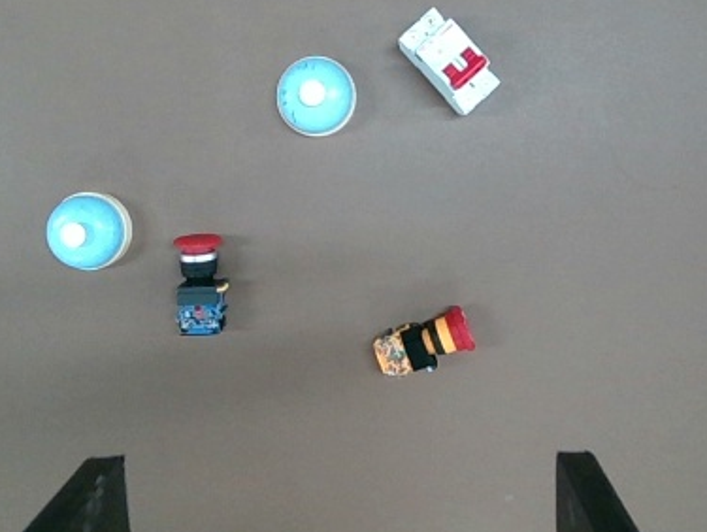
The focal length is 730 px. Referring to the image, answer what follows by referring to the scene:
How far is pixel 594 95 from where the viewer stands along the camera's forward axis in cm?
57.9

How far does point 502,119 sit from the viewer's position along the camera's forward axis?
0.586m

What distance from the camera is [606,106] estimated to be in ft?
1.902

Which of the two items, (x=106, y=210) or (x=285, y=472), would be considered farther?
(x=285, y=472)

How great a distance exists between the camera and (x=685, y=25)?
0.567 meters

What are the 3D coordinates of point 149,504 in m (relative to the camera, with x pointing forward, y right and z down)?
(0.647, -0.172, 0.201)

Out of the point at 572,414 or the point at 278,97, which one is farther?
the point at 572,414

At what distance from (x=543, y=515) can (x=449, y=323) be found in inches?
7.63

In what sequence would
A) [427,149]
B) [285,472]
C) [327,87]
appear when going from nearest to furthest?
[327,87] < [427,149] < [285,472]

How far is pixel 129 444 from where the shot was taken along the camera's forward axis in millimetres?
640

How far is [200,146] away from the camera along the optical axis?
601mm

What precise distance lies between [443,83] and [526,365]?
9.67 inches

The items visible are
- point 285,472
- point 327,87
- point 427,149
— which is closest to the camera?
point 327,87

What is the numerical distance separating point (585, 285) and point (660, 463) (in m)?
0.166

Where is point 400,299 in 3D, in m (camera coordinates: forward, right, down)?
(0.611, 0.040, 0.027)

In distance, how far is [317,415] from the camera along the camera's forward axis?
0.629 meters

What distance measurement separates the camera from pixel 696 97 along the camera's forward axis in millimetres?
575

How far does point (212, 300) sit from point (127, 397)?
4.83 inches

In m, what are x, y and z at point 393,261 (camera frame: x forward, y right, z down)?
(0.607, 0.033, -0.005)

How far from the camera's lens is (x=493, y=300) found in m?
0.608

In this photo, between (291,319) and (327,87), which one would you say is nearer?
(327,87)

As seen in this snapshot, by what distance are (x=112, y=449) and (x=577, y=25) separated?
52.6 cm

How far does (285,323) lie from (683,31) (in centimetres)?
40.7
